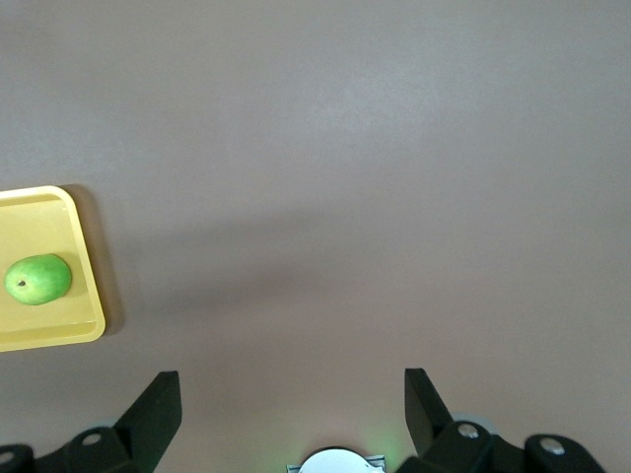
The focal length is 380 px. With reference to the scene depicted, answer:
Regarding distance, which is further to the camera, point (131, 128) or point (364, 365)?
point (364, 365)

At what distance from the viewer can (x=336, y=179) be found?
0.600m

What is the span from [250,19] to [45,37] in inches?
12.13

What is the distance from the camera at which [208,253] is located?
0.630m

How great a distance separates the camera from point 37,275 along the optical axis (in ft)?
1.883

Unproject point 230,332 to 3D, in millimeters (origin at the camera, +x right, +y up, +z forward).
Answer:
(-152, -164, 659)

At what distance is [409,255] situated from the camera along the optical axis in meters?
0.624

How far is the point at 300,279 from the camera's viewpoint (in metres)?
0.636

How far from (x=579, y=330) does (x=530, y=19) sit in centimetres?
50.5

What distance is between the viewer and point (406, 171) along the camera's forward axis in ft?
1.952

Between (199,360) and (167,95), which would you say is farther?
(199,360)

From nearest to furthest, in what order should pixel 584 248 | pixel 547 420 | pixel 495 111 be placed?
pixel 495 111, pixel 584 248, pixel 547 420

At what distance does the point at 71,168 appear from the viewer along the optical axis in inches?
23.79

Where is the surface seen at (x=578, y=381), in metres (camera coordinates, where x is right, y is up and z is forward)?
(0.460, -0.254, 0.667)

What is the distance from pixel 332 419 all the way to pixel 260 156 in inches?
19.02

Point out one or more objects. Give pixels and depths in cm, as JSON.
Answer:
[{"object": "tray", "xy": [50, 332], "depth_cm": 65.0}, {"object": "apple", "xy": [37, 279], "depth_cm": 57.3}]

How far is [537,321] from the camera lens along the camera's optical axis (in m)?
0.644

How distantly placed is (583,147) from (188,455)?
866 mm
